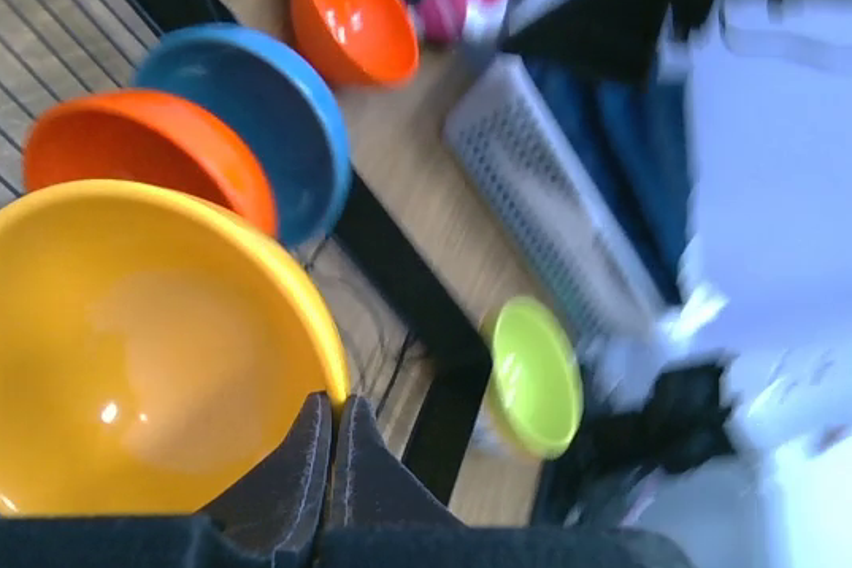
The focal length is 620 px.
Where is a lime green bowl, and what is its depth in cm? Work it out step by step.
Position in the image: (533, 394)
Opposite edges: (531, 298), (534, 457)
Apparent size = √((534 - 531)² + (457 - 298)²) = 159 px
True size ≈ 12.0 cm
Depth = focal length · true size / apparent size = 620 · 12.0 / 159 = 46.8 cm
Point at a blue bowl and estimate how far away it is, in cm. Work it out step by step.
Position in the image: (230, 69)
Opposite edges: (180, 30), (344, 205)
Apparent size = √((344 - 180)² + (205 - 30)²) = 240 px
True size ≈ 10.8 cm
Depth = focal length · true size / apparent size = 620 · 10.8 / 240 = 27.9 cm
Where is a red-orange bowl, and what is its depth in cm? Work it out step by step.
Position in the image: (135, 135)
Opposite edges: (32, 130), (262, 172)
Apparent size = √((262 - 32)² + (172 - 130)²) = 234 px
True size ≈ 9.1 cm
Depth = focal length · true size / apparent size = 620 · 9.1 / 234 = 24.1 cm
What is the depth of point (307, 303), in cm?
13.3
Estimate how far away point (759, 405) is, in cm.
47.5
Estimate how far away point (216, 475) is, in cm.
17.4
